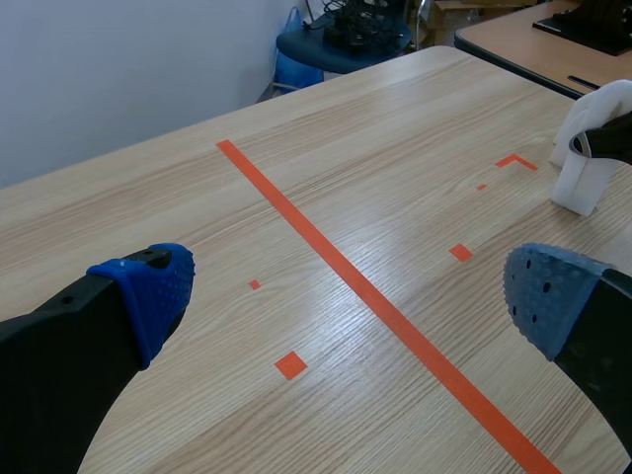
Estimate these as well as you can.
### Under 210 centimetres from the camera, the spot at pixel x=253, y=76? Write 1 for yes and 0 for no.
1

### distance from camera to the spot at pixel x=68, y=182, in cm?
45.3 centimetres.

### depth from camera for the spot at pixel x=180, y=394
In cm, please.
29.8 centimetres.

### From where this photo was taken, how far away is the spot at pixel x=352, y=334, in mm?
336 millimetres.

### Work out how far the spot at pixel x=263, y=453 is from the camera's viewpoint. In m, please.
0.273 metres.

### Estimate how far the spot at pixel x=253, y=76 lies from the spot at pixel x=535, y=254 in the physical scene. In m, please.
1.754 metres.

